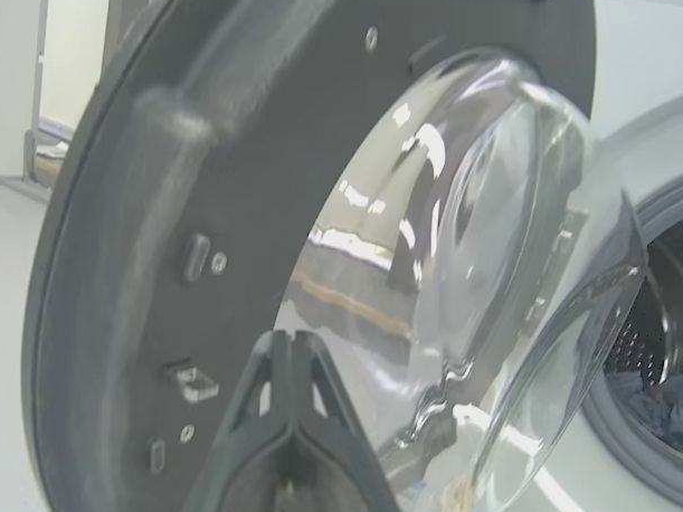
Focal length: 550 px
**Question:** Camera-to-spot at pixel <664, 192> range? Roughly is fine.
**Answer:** about 0.53 m

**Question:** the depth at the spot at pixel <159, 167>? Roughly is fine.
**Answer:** about 0.15 m

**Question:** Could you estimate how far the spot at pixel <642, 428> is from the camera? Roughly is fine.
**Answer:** about 0.62 m

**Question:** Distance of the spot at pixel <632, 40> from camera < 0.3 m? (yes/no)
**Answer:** no

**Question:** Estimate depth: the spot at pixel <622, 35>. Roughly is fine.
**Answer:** about 0.50 m

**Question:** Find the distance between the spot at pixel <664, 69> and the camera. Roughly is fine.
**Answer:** about 0.49 m

